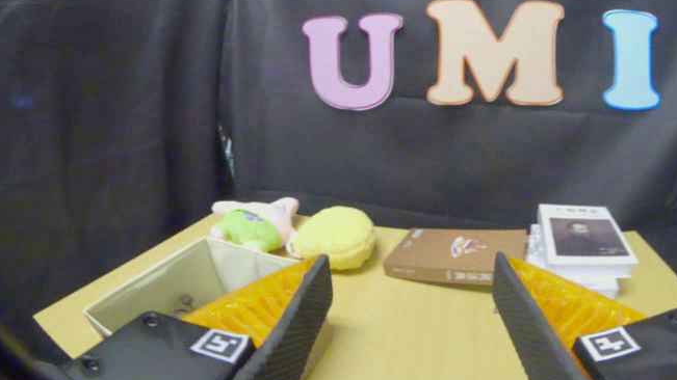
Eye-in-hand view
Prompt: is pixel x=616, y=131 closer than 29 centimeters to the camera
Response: no

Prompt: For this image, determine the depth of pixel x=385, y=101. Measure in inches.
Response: 34.9 inches

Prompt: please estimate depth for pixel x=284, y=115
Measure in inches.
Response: 41.1 inches

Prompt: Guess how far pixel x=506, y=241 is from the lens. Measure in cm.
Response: 60.9 centimeters

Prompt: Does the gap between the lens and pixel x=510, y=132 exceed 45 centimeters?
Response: yes

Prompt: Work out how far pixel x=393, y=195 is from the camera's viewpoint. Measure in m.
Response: 0.977 meters

